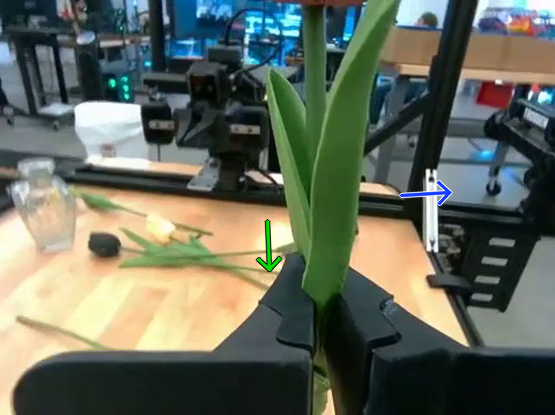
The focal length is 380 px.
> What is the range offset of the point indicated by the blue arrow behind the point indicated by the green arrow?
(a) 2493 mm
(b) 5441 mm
a
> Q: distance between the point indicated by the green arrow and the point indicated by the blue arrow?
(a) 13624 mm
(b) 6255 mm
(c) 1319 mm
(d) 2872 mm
d
